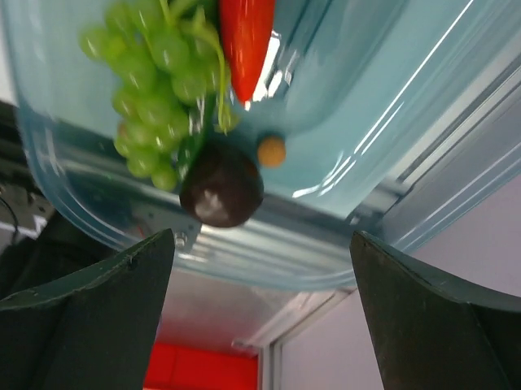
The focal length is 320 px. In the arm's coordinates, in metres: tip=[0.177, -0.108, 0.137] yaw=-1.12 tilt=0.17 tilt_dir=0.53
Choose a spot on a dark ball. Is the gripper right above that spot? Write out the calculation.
Dark ball: pixel (221, 185)
Spot straight below the gripper: (265, 112)
Error right in the image ≈ -0.031 m
Error up in the image ≈ -0.034 m
Image right, in the arm's axes = (cos(yaw), sin(yaw)) = (cos(-1.12), sin(-1.12)) = (0.436, -0.900)
Image up, in the arm's axes = (-sin(yaw), cos(yaw)) = (0.900, 0.436)
Move = error right × image right + error up × image up = -0.031 × (0.436, -0.900) + (-0.034) × (0.900, 0.436) = (-0.044, 0.013) m
New position = tip + move = (0.177, -0.108) + (-0.044, 0.013) = (0.133, -0.095) m
Length of the move = √((-0.044)² + 0.013²) = 0.046 m
Lined up (within 0.02 m)? 0.046 ≥ 0.02, so no
